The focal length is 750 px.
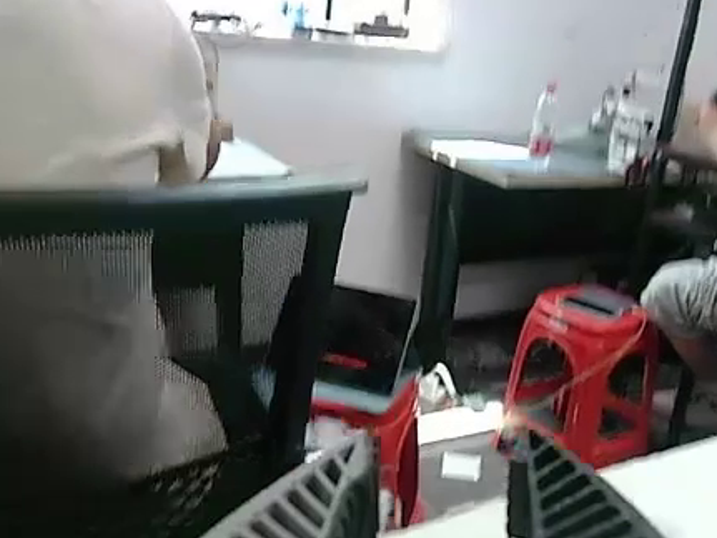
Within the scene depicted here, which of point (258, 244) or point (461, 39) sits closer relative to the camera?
point (258, 244)

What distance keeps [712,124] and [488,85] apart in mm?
859

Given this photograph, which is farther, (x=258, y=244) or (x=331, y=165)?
(x=331, y=165)

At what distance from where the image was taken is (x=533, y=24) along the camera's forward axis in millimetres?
2582

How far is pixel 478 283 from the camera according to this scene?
2645mm

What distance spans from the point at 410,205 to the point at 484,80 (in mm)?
498

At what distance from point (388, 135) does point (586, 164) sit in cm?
64.6

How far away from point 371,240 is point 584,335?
33.79 inches

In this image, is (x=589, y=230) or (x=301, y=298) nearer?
(x=301, y=298)

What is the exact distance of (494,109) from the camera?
260.7 cm

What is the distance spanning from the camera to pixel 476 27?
8.247 ft

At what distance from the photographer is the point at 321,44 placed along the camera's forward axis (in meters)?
2.347

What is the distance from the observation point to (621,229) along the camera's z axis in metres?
2.550

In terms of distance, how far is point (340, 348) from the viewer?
1507 millimetres

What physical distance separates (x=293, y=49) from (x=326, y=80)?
0.443 feet

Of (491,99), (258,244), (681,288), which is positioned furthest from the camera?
(491,99)

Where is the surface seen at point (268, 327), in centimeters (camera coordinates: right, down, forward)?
(-7.8, 5.1, 66.3)

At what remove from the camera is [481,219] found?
2.377m

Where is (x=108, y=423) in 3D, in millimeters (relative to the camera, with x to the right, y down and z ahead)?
(-208, 130, 645)

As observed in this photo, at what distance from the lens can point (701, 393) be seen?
2100mm

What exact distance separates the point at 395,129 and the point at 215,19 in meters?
0.633

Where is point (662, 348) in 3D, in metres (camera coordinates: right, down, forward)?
(0.872, 0.228, 2.084)

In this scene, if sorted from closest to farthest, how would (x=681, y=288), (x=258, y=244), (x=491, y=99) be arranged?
(x=258, y=244)
(x=681, y=288)
(x=491, y=99)
